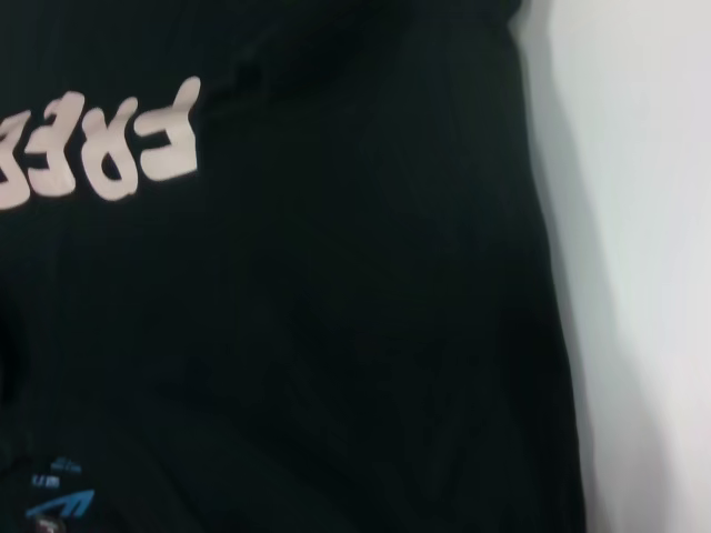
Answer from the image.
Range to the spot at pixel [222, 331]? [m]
0.285 m
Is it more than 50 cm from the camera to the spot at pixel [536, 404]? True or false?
false
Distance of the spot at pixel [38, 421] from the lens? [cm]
32.3 cm
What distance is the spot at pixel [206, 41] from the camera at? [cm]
30.3 cm
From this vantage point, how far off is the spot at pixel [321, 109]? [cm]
27.2 cm
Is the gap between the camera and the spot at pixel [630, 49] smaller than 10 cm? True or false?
false
